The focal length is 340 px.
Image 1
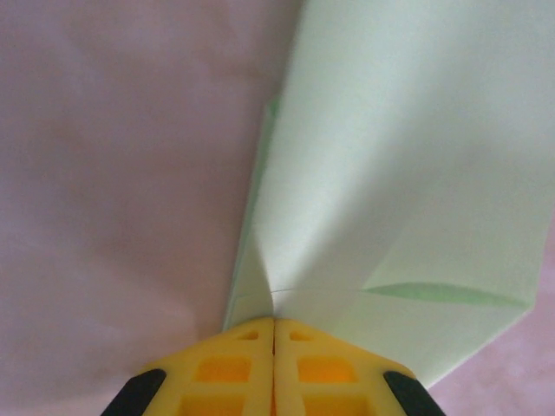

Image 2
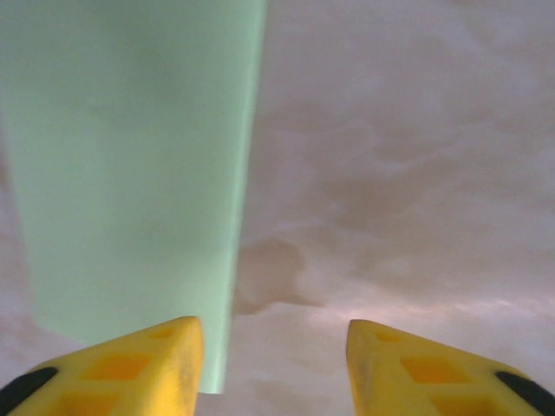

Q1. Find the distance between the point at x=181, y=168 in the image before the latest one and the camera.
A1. About 7.5 cm from the camera.

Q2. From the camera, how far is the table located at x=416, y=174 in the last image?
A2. That's 9.7 cm.

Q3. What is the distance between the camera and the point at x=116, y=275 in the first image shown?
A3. It's 7.8 cm away.

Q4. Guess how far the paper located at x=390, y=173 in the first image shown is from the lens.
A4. 9.3 cm or so.

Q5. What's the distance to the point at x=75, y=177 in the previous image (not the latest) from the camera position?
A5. Close to 7.0 cm.

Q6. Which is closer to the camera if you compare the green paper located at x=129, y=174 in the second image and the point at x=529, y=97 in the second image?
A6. It's the point at x=529, y=97 in the second image.

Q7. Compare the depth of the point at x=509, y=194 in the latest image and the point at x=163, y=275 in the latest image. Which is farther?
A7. The point at x=163, y=275 in the latest image is further.

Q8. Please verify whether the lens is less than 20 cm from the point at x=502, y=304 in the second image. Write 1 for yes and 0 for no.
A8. 1

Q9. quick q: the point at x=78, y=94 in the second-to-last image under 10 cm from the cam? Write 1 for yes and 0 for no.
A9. 1

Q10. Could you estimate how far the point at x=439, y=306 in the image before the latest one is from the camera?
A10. The camera is 11.2 cm from the point at x=439, y=306 in the image before the latest one.

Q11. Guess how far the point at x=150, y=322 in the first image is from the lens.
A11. The depth is 8.4 cm.

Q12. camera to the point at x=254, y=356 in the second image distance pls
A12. Depth: 13.1 cm.

